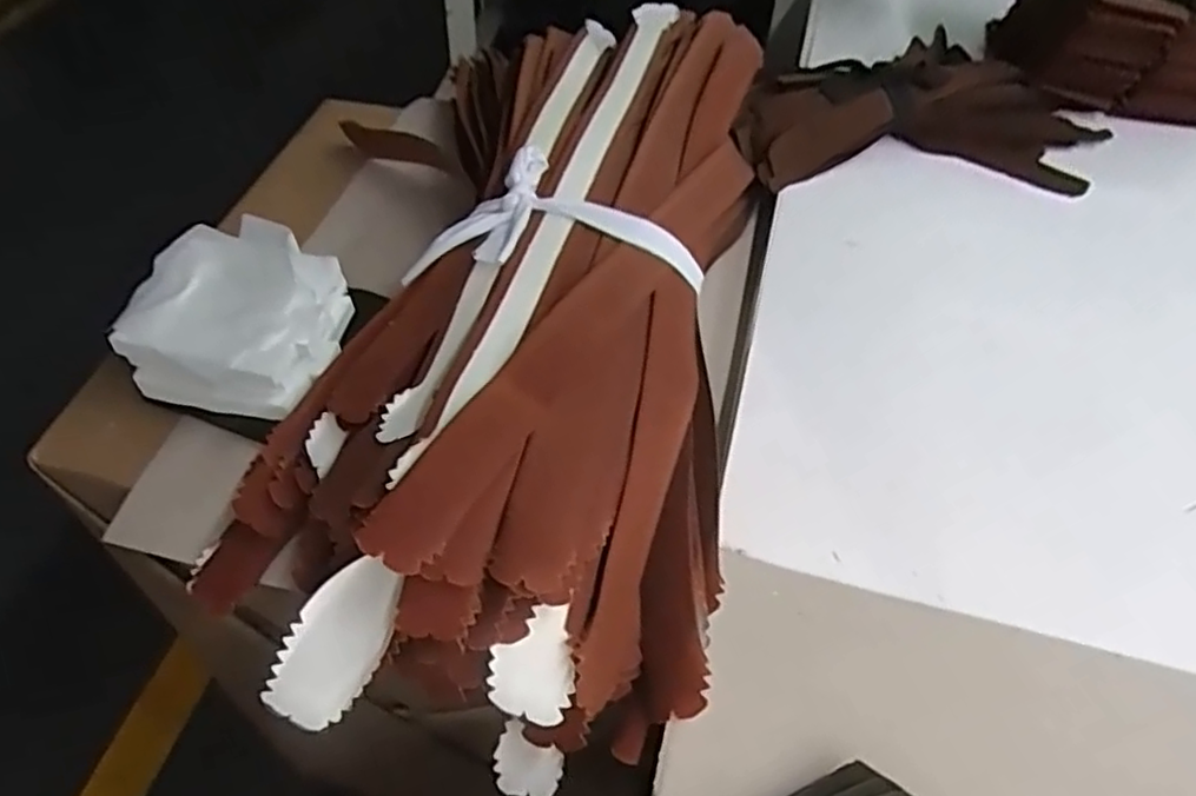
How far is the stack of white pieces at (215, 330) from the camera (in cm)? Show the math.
Endpoints: (281, 224), (167, 403)
Physical span ≈ 14.8 cm
Apparent span = sqrt((281 - 167)^2 + (403 - 224)^2) = 212 px
Focal length ≈ 800 px
Distance from the camera = focal length * physical span / apparent span = 800 * 14.8 / 212 = 55.8 cm
